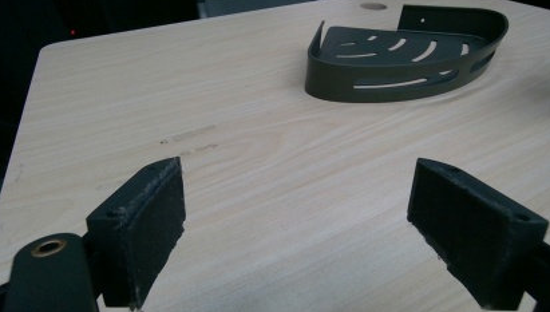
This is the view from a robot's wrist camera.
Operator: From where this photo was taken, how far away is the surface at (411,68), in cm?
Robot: approx. 28.5 cm
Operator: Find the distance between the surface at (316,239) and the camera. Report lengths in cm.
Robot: approx. 18.6 cm
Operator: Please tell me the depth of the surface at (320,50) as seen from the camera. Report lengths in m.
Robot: approx. 0.389 m
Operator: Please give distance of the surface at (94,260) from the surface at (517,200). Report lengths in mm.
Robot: approx. 253 mm
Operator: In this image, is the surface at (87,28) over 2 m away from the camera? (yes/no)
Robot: no
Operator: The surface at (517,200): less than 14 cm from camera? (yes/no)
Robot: no
